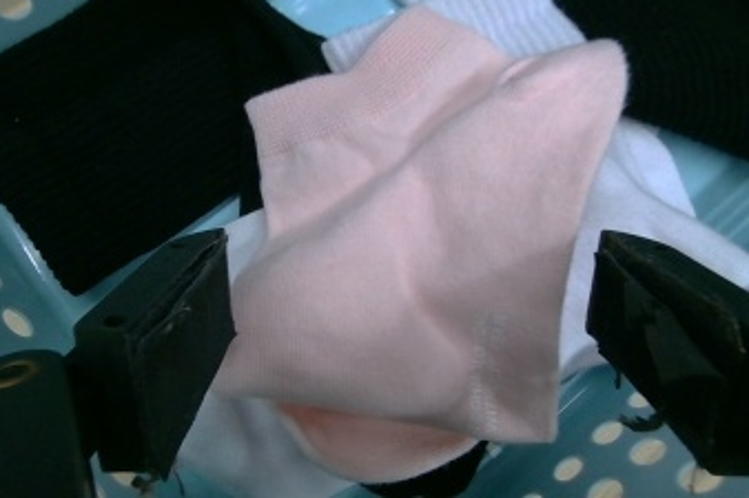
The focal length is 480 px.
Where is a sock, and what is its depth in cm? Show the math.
Pixel: (98, 127)
Edges: (0, 199), (285, 19)
Apparent size = sqrt((285 - 0)^2 + (199 - 19)^2) = 337 px
Physical size ≈ 9.5 cm
Depth = focal length * physical size / apparent size = 480 * 9.5 / 337 = 13.5 cm
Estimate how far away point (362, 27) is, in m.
0.143
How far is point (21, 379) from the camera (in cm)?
6.0
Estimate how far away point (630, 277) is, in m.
0.081
